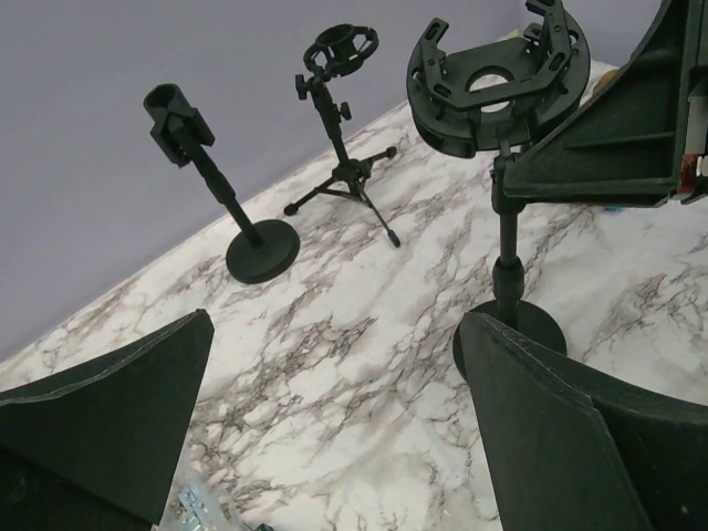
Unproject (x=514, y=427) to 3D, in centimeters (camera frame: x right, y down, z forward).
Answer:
(3.7, 3.6, 10.0)

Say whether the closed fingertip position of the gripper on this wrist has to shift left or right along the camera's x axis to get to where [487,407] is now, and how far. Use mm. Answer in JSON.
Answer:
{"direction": "right", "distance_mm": 43}

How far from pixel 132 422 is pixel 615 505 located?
0.097 metres

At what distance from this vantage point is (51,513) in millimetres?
74

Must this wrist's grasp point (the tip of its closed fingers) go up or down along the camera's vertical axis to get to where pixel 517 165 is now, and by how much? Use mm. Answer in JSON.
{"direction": "up", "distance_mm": 78}

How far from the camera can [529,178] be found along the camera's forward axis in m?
0.239

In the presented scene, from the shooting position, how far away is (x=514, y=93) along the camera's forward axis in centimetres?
24.2

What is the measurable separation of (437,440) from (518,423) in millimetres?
336

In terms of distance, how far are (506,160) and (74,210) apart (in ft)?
1.886

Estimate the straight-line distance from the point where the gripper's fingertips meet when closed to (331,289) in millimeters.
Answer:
404

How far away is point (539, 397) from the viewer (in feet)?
0.283

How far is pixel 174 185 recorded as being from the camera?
2.097ft

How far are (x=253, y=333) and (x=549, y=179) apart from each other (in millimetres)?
408

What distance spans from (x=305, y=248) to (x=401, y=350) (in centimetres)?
21.6

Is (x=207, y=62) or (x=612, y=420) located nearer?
(x=612, y=420)

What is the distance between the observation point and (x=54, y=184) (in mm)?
552

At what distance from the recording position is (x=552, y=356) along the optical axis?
0.100 meters

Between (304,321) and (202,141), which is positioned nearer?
(202,141)

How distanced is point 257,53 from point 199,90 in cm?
9.5

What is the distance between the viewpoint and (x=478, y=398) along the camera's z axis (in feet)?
0.426

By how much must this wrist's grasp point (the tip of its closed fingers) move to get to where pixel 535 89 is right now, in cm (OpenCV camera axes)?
(10.6, -12.0, 9.1)

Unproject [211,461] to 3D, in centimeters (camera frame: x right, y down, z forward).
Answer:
(-15.3, 20.1, 45.3)

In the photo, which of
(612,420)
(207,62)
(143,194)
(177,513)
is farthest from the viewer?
(143,194)

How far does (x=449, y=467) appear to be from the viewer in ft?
1.280

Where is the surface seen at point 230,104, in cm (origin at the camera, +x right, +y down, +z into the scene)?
(-18.1, -23.8, 61.7)

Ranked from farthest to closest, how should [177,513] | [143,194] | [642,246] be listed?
[143,194] → [642,246] → [177,513]

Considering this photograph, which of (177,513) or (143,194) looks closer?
(177,513)
